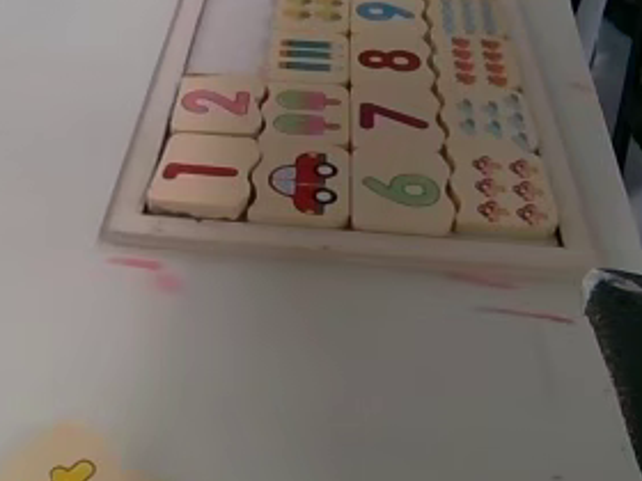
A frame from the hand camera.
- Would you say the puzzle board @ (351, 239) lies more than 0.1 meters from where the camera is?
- Yep.
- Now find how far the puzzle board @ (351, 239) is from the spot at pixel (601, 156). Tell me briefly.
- 0.093 meters or so.
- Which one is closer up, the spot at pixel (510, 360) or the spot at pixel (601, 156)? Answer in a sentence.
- The spot at pixel (510, 360) is in front.
